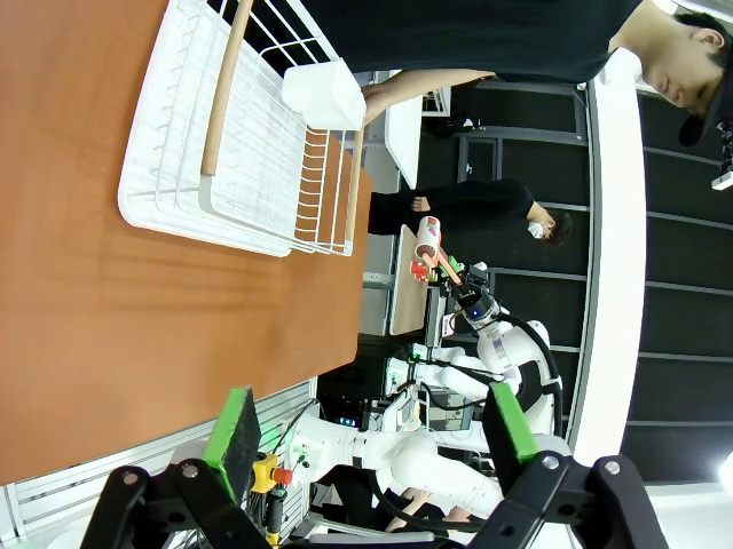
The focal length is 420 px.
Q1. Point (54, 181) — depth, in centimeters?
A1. 30 centimeters

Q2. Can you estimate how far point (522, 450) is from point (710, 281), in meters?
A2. 4.28 meters

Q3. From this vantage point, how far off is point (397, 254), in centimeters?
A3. 205 centimeters

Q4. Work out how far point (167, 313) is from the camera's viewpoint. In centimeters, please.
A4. 48 centimeters

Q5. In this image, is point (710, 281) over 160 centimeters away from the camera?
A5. yep

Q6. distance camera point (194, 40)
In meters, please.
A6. 0.44 meters

